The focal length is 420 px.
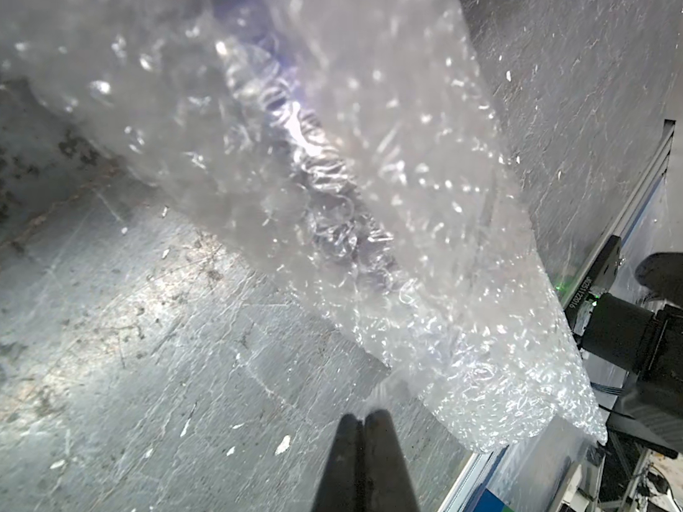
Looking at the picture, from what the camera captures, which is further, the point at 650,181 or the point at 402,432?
the point at 650,181

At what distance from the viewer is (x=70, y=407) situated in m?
0.12

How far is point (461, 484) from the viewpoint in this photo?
36.9 cm

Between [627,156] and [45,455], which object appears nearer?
[45,455]

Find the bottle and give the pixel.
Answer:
(279, 109)

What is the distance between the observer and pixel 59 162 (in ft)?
0.32

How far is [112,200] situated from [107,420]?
0.06 m

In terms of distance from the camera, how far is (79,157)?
9.9 cm

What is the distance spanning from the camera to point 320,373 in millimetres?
186

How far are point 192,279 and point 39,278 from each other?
3.7 cm

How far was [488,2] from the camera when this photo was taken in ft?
0.59

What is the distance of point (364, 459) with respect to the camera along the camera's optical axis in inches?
3.36

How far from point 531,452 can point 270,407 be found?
436mm

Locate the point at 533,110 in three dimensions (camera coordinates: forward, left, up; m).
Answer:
(0.242, -0.118, 0.084)

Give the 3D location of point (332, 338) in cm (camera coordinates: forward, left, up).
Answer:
(18.3, 0.3, -3.2)

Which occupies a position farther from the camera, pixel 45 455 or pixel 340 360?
pixel 340 360

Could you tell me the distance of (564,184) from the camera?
0.32m

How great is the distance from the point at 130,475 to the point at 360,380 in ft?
0.33
